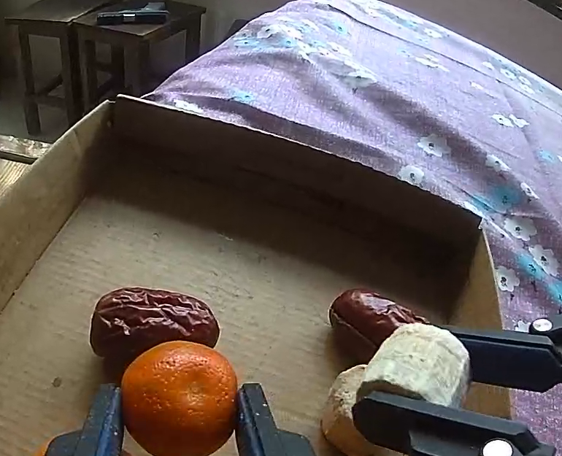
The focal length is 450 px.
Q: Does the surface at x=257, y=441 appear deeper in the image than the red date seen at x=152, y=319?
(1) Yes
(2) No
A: 2
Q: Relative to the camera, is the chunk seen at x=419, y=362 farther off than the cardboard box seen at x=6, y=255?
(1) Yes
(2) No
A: 2
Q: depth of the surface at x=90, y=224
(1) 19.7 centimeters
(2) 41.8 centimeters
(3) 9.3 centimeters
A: 1
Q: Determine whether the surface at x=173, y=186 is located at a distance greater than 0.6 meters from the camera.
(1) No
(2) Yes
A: 1
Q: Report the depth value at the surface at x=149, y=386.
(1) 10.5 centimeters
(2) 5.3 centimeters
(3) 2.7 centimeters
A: 1
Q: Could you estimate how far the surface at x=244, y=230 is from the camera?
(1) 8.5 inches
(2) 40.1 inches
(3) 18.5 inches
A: 1
